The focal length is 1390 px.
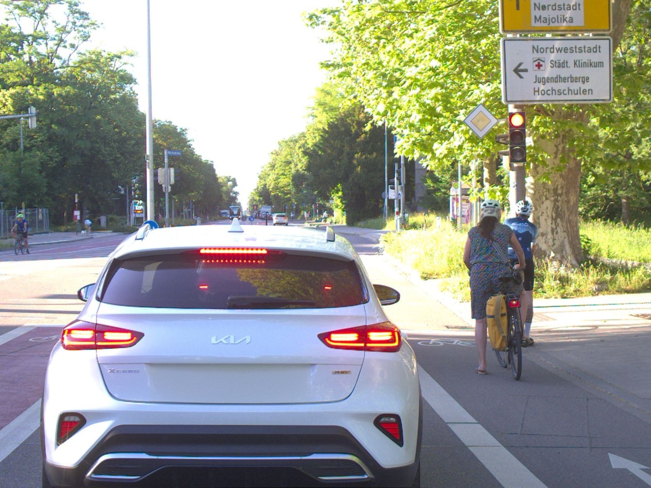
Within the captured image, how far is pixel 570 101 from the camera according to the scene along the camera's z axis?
2230 cm

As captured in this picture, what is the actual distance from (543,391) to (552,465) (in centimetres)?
378

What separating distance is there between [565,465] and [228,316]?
356 centimetres

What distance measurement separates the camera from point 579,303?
2285cm

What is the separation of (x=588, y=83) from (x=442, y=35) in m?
2.48

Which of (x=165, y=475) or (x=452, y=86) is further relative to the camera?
(x=452, y=86)

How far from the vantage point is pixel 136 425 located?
20.0ft

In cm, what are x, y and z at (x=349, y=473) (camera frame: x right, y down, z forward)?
(11, 100, 609)

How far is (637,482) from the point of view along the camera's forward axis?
832cm

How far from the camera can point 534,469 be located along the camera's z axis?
8774 millimetres

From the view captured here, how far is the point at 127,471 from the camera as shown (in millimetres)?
6172

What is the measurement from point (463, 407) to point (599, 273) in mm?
14520

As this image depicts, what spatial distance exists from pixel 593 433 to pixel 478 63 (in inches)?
571

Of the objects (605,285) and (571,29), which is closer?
(571,29)

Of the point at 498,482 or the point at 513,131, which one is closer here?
the point at 498,482

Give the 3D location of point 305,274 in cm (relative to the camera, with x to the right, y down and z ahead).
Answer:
(-9, 14, 654)

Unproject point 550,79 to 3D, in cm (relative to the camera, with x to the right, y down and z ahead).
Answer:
(358, -260, 2224)

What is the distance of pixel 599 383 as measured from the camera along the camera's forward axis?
13.3m

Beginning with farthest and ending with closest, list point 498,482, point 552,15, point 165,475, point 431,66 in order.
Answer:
point 431,66 > point 552,15 > point 498,482 > point 165,475

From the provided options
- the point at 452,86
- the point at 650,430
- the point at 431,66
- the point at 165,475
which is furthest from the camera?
the point at 431,66

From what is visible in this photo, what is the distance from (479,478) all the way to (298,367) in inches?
104

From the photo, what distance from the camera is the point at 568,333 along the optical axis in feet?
59.3

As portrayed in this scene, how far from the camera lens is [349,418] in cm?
615
